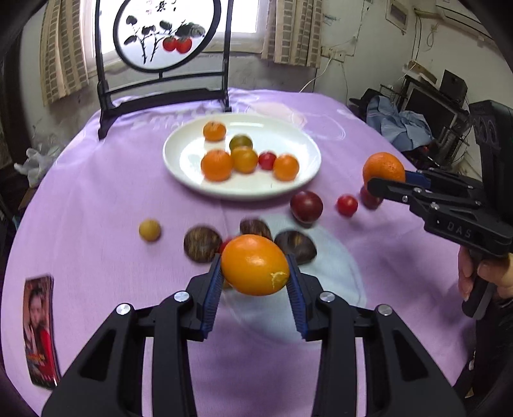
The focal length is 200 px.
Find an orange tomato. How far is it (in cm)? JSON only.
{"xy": [253, 265], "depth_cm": 9.4}
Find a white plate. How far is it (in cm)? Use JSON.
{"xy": [186, 147], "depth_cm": 32.0}
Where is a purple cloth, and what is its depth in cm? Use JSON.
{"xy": [236, 358], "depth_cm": 13.7}
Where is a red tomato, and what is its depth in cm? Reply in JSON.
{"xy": [346, 203], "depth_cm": 25.2}
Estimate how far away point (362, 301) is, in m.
0.178
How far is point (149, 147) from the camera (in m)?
0.330
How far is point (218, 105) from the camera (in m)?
0.489
